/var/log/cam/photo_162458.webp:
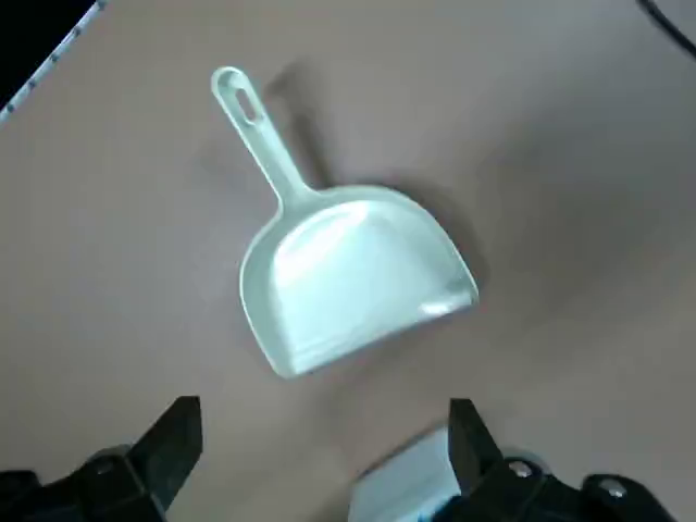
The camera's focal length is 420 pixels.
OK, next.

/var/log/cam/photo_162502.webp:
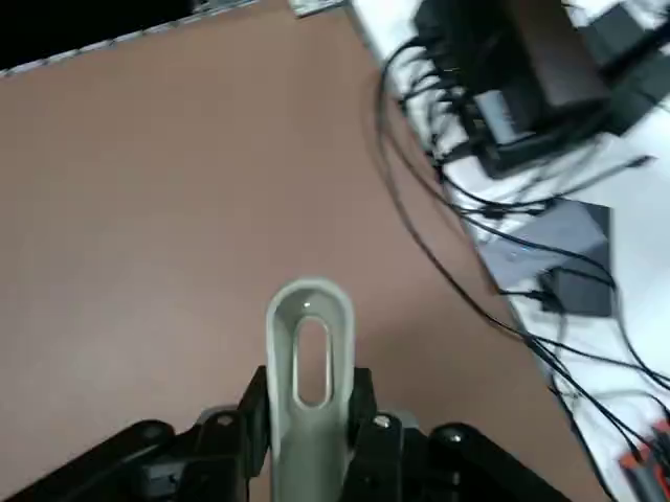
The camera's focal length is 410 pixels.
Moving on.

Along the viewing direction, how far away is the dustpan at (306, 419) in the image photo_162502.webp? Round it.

5 inches

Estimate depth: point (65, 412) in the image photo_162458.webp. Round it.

21 inches

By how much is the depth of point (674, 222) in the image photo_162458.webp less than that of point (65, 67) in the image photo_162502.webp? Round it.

3 inches

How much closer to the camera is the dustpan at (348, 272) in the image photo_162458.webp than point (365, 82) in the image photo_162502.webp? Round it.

4 inches

